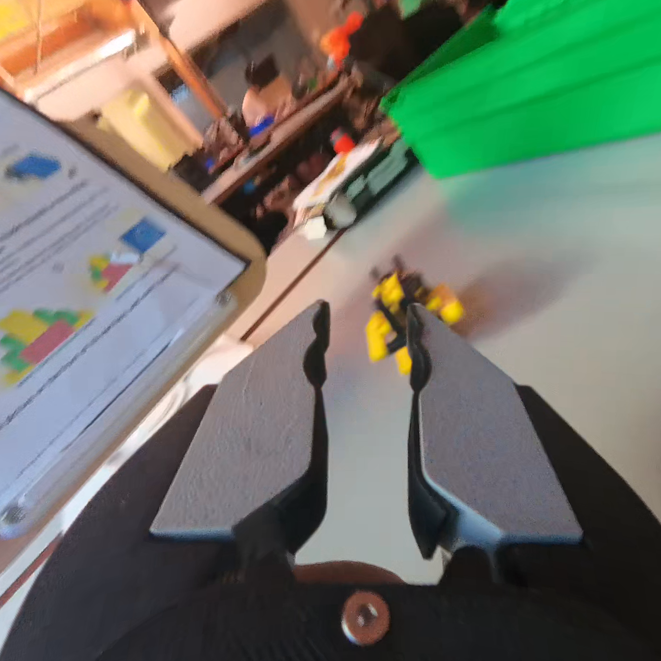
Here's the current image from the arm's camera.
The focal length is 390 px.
point (572,353) camera distance: 182 mm
closest between point (538,298) and point (105,502): point (105,502)
distance between point (224,187) and point (182,365): 1642 mm
depth to point (224,187): 1794 mm
